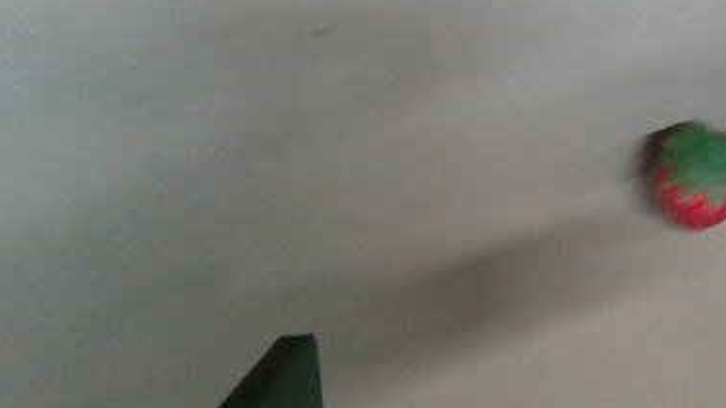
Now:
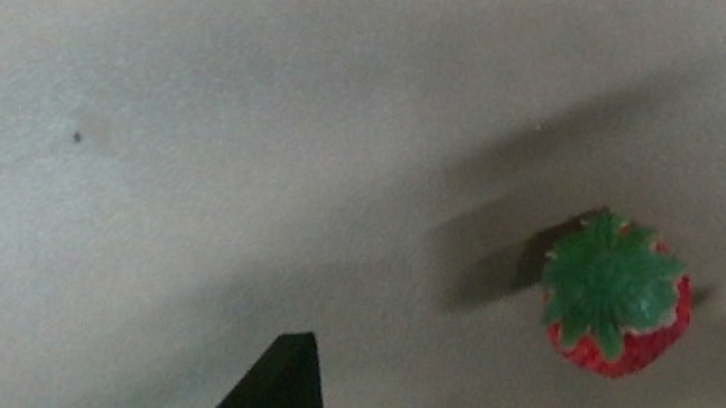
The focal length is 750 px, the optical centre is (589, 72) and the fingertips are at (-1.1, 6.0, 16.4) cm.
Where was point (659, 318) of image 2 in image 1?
out of view
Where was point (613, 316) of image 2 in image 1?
[718, 180]
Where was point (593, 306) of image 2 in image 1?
[706, 173]
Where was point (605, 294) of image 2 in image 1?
[713, 166]
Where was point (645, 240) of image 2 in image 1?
out of view
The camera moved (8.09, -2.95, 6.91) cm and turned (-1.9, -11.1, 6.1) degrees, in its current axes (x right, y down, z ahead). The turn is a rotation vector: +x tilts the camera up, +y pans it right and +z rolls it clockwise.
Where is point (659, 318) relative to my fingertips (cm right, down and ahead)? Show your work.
Same point in image 1: out of view, so can't triangulate
Depth: about 14.9 cm
Right of the camera = (x - centre x) * depth / focal length = (659 - 589) * 14.9 / 750 = 1.4 cm
Down from the camera = (y - centre y) * depth / focal length = (318 - 72) * 14.9 / 750 = 4.9 cm
Offset = (right, down, depth) - fingertips = (1.4, 4.9, 14.9) - (-1.1, 6.0, 16.4) = (2.5, -1.1, -1.5) cm
Is that point where the fingertips would close? maybe
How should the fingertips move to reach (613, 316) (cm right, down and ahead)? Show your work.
Same point in image 1: (718, 180)
Lens distortion: small
Corrected for the turn = (718, 180) rotated by (1.9, 11.1, -6.1) degrees = (884, 137)
Disparity in x = 884 - 613 = 271 px
Pixels from centre = 884 - 589 = 295 px
Depth = (focal length * move right - pixels from centre * move ahead) / disparity = (750 * 8.09 - 295 * 6.91) / 271 = (6067.5 - 2038.45) / 271 = 4029.05 / 271 = 14.9 cm
Right of the camera = (x - centre x) * depth / focal length = (613 - 589) * 14.9 / 750 = 0.5 cm
Down from the camera = (y - centre y) * depth / focal length = (316 - 72) * 14.9 / 750 = 4.8 cm
Offset = (right, down, depth) - fingertips = (0.5, 4.8, 14.9) - (-1.1, 6.0, 16.4) = (1.6, -1.2, -1.5) cm
Is that point where the fingertips would close? maybe
